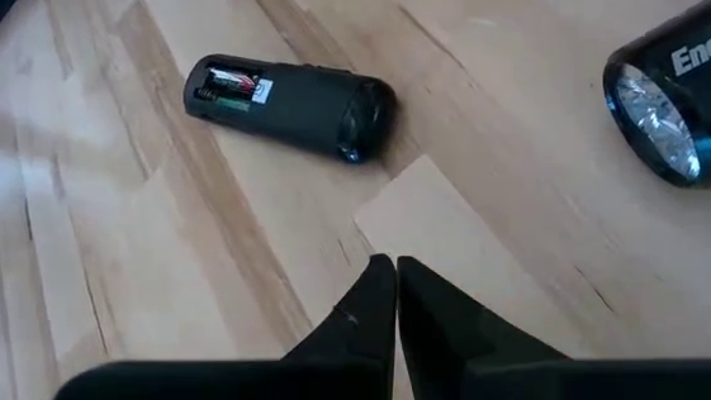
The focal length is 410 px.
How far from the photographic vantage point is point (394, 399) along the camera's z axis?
16.2 cm

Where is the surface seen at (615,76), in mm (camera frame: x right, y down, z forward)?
(80, -38, 125)

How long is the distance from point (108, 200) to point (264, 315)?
0.527 ft

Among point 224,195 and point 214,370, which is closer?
point 214,370

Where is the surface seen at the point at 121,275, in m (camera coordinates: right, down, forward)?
(-0.148, 0.048, 0.257)

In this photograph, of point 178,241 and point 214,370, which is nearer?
point 214,370

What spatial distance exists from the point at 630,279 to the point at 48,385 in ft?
1.093

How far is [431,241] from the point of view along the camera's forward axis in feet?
0.559

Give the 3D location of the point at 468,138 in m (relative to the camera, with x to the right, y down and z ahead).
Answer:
(0.048, -0.026, 0.174)

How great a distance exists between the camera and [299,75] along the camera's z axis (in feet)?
0.663

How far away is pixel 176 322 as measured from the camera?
226mm

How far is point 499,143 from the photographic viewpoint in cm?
16.7

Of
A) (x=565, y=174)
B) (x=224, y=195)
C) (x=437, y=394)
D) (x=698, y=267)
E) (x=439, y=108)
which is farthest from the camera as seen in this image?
(x=224, y=195)

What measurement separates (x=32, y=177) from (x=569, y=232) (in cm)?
39.7

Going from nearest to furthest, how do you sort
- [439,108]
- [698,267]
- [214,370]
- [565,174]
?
[214,370] → [698,267] → [565,174] → [439,108]

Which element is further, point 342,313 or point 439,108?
point 439,108

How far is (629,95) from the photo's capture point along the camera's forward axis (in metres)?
0.124

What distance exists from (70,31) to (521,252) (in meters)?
0.424

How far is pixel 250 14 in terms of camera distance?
0.259 m

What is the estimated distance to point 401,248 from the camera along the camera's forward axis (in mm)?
176

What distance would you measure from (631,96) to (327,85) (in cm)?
12.1

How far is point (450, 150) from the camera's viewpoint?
0.176 m

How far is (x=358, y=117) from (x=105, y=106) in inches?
9.24
